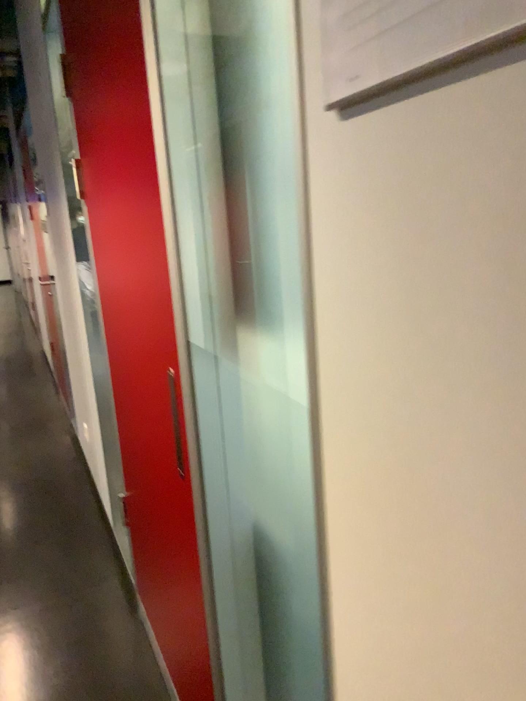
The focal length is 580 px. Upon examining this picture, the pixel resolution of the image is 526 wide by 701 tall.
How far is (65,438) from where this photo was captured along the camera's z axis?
406 cm

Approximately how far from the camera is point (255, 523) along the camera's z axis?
106cm

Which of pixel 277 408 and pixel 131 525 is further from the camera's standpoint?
pixel 131 525

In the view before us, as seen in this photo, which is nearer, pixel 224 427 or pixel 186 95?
pixel 186 95

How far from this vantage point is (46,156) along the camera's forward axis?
2279mm

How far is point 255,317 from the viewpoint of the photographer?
98 cm

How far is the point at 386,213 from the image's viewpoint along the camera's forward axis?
44cm

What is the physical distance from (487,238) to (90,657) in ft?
6.91

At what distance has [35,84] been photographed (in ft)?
7.31

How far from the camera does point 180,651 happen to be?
1.42 metres

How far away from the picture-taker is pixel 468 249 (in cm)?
36

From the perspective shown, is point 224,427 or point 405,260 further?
point 224,427

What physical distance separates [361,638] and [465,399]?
11.9 inches

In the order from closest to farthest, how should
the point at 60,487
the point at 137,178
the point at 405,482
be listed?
the point at 405,482 → the point at 137,178 → the point at 60,487

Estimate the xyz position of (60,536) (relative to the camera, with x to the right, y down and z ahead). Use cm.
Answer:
(-96, 93, 278)

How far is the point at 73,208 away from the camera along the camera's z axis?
2.39 m

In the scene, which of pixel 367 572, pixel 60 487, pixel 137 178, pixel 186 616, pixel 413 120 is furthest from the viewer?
pixel 60 487

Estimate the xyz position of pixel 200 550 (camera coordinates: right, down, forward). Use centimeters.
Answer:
(-12, 41, 115)

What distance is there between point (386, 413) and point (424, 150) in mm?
204

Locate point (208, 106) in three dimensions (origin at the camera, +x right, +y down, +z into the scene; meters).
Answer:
(-0.09, -0.38, 0.93)

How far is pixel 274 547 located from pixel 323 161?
76cm

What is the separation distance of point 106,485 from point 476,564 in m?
2.39

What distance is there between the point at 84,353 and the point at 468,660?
2610mm
